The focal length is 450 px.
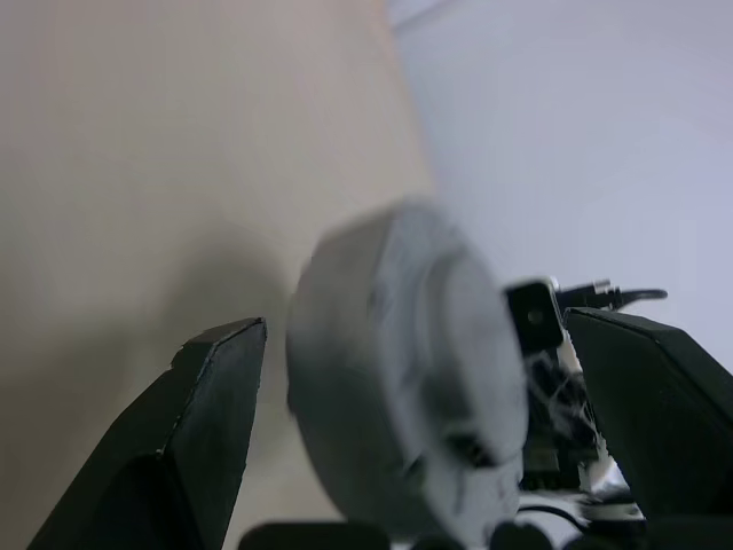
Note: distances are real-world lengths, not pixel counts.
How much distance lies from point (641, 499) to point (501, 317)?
5.2 cm

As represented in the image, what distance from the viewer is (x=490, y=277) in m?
0.125

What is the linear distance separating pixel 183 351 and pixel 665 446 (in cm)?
8.1

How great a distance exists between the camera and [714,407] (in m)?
0.062

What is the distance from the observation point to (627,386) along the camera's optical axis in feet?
0.268

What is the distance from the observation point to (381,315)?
81 mm

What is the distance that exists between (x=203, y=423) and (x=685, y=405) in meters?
0.073

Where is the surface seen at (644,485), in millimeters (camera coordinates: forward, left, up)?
(77, -48, -35)

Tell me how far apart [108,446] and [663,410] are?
0.083 metres

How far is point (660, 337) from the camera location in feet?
0.248

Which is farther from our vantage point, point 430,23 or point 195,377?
point 430,23

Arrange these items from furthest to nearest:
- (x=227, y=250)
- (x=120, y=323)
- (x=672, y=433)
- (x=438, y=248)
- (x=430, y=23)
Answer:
(x=430, y=23), (x=227, y=250), (x=120, y=323), (x=438, y=248), (x=672, y=433)

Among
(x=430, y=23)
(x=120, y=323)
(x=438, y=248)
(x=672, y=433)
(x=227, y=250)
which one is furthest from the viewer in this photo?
(x=430, y=23)

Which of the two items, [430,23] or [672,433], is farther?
[430,23]

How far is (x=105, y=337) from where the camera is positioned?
0.427 ft

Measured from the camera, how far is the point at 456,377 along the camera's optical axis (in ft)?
0.295

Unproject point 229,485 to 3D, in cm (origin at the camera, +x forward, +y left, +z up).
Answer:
(7.8, 2.4, -3.6)

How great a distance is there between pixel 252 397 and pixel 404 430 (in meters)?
0.031

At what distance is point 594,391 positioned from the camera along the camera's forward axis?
0.308ft

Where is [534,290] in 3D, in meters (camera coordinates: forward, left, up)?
(0.251, -0.093, -0.006)

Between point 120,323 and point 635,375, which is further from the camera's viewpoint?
point 120,323

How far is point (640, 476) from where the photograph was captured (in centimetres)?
7.8
